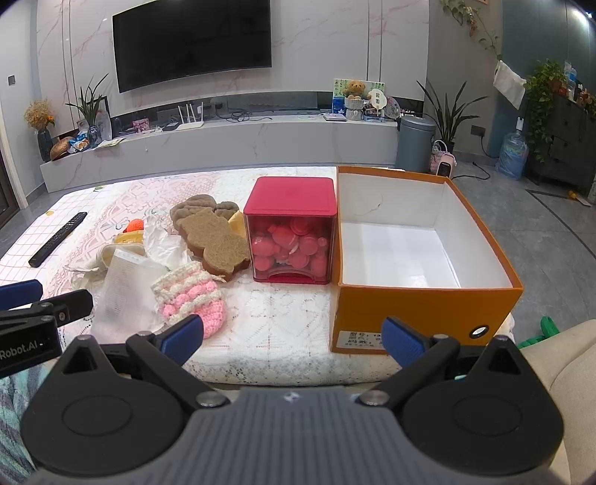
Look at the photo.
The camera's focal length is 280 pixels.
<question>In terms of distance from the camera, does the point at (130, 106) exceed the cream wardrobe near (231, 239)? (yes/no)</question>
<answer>I don't see a cream wardrobe.</answer>
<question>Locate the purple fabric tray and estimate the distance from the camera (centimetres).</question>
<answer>No purple fabric tray in view, so I can't say.</answer>
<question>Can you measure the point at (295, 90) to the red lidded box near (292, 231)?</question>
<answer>177 centimeters</answer>
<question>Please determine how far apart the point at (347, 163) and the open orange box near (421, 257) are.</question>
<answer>153 centimeters</answer>
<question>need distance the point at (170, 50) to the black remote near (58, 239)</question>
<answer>166 centimeters</answer>
